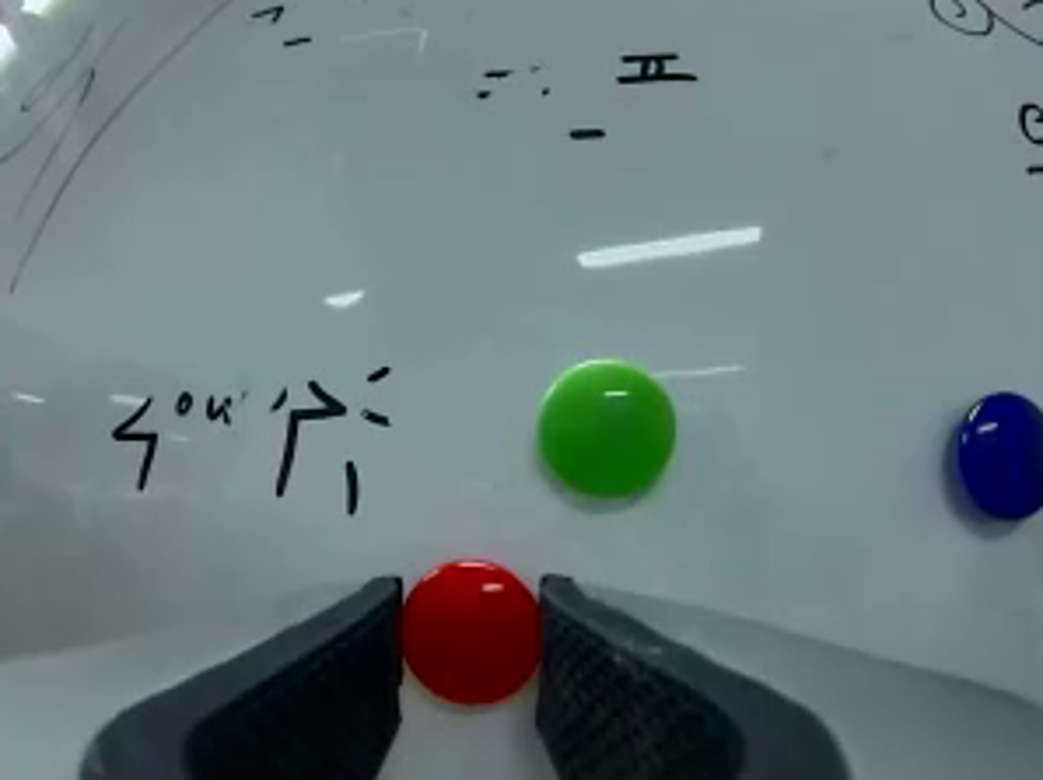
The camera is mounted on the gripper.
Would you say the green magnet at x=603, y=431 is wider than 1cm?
Yes
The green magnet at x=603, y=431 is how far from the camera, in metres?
0.109m
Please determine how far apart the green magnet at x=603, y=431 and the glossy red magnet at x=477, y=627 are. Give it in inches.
2.0in
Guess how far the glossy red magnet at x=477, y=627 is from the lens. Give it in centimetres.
10.4cm
